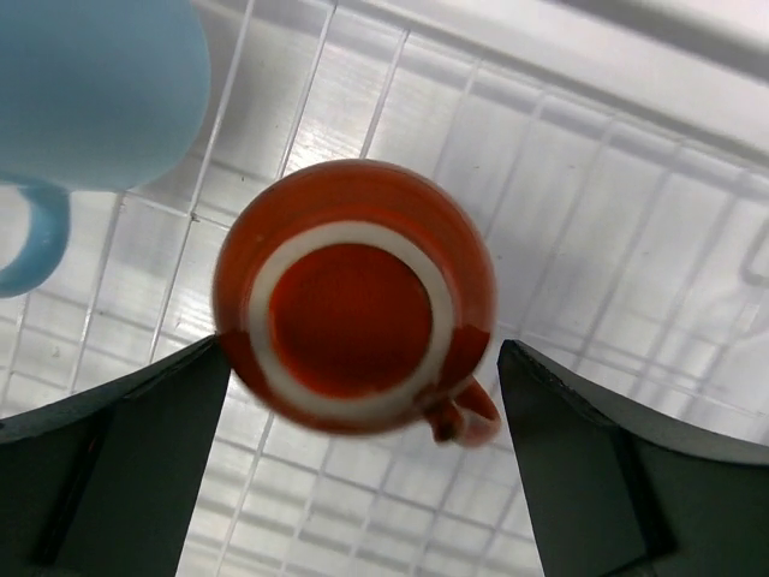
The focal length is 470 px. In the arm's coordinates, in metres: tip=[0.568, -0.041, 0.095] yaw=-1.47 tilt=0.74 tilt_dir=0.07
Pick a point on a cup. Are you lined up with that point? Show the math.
Cup: at (356, 297)
Spot straight below the gripper: (364, 347)
Error right in the picture ≈ -0.002 m
Error up in the picture ≈ 0.020 m
Picture right, in the arm's axes = (cos(yaw), sin(yaw)) = (cos(-1.47), sin(-1.47)) = (0.101, -0.995)
Picture up, in the arm's axes = (-sin(yaw), cos(yaw)) = (0.995, 0.101)
Move = error right × picture right + error up × picture up = -0.002 × (0.101, -0.995) + 0.020 × (0.995, 0.101) = (0.020, 0.004) m
Target = tip + move = (0.568, -0.041) + (0.020, 0.004) = (0.588, -0.037) m
Length of the move = √(0.020² + 0.004²) = 0.02040 m
Lined up (within 0.02 m)? 0.02040 ≥ 0.02, so no
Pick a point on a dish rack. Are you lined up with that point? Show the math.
Dish rack: at (618, 204)
Spot straight below the gripper: (364, 347)
Error right in the picture ≈ 0.113 m
Error up in the picture ≈ 0.048 m
Picture right, in the arm's axes = (cos(yaw), sin(yaw)) = (cos(-1.47), sin(-1.47)) = (0.101, -0.995)
Picture up, in the arm's axes = (-sin(yaw), cos(yaw)) = (0.995, 0.101)
Move = error right × picture right + error up × picture up = 0.113 × (0.101, -0.995) + 0.048 × (0.995, 0.101) = (0.059, -0.108) m
Target = tip + move = (0.568, -0.041) + (0.059, -0.108) = (0.627, -0.149) m
Length of the move = √(0.059² + (-0.108)²) = 0.123 m
Lined up (within 0.02 m)? 0.123 ≥ 0.02, so no
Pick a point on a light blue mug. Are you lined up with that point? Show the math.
Light blue mug: at (105, 78)
Spot straight below the gripper: (364, 347)
Error right in the picture ≈ -0.067 m
Error up in the picture ≈ 0.075 m
Picture right, in the arm's axes = (cos(yaw), sin(yaw)) = (cos(-1.47), sin(-1.47)) = (0.101, -0.995)
Picture up, in the arm's axes = (-sin(yaw), cos(yaw)) = (0.995, 0.101)
Move = error right × picture right + error up × picture up = -0.067 × (0.101, -0.995) + 0.075 × (0.995, 0.101) = (0.068, 0.074) m
Target = tip + move = (0.568, -0.041) + (0.068, 0.074) = (0.636, 0.033) m
Length of the move = √(0.068² + 0.074²) = 0.100 m
Lined up (within 0.02 m)? 0.100 ≥ 0.02, so no
